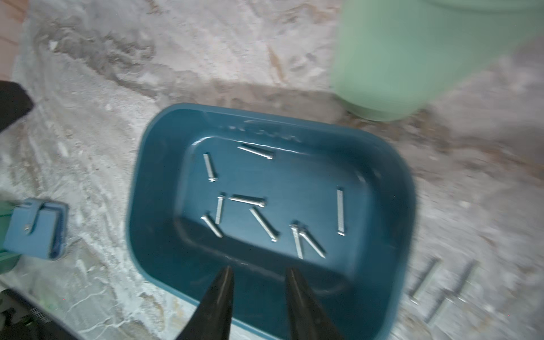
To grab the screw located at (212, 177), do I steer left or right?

Left.

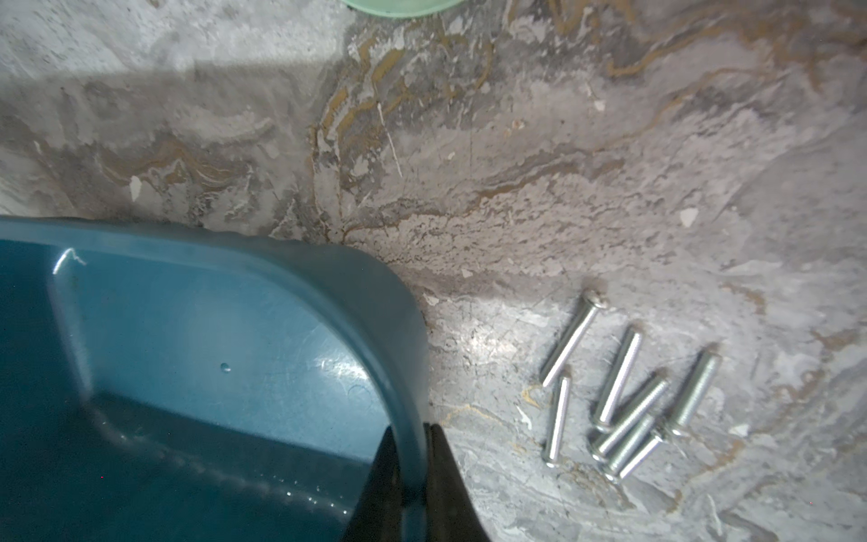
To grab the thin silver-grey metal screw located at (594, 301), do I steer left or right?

Right.

